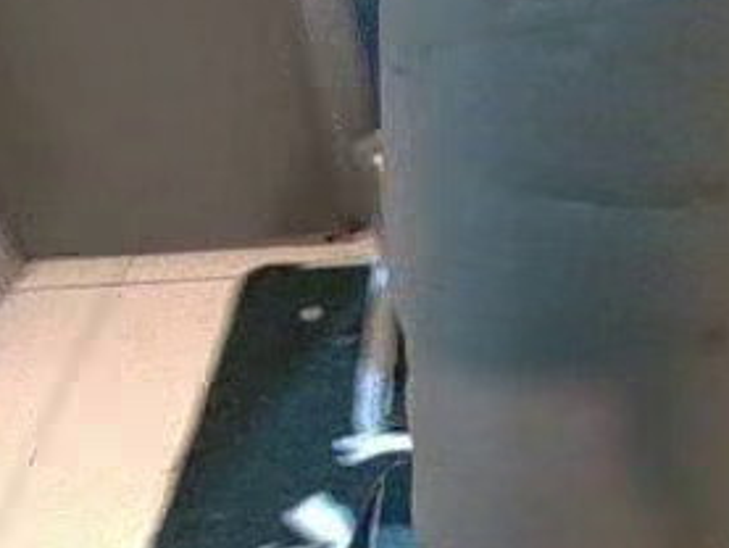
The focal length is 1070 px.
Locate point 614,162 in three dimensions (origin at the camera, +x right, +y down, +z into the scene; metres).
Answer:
(0.012, -0.006, 0.052)

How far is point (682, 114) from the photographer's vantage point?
51 mm

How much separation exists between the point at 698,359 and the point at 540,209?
0.040 ft

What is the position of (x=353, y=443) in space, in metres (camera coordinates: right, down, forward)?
(-0.010, 0.179, 1.119)

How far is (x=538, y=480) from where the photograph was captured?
2.34 inches

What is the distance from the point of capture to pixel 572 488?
5.9cm

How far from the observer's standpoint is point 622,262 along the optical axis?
5.4cm

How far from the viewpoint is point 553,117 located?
52 mm

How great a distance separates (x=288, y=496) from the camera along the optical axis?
42.52 inches

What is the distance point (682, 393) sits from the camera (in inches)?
2.22

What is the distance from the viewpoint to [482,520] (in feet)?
0.202

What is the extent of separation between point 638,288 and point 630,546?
16 mm

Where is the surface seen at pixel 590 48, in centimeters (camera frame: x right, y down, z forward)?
(1.1, -1.1, 5.0)

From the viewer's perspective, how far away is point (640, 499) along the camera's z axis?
0.193ft
